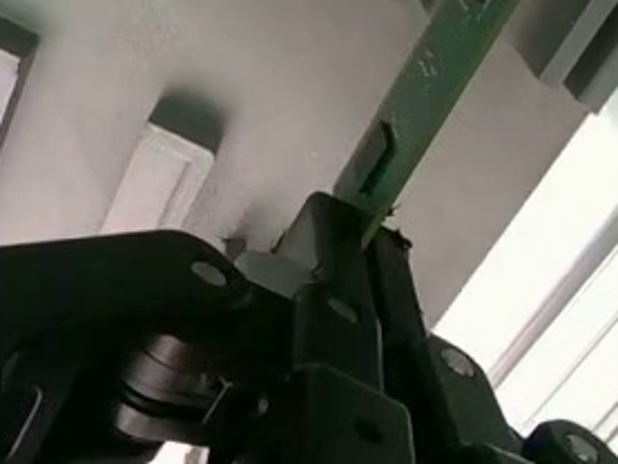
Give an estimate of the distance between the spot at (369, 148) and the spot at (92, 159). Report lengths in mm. 80 millimeters.
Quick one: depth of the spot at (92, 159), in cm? 21.5 centimeters.
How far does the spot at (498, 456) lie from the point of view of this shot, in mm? 99 millimeters.
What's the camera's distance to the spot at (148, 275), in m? 0.106 meters.
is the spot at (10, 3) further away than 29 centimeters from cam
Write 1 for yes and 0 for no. 0
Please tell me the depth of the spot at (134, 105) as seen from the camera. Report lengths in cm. 20.9 centimeters.
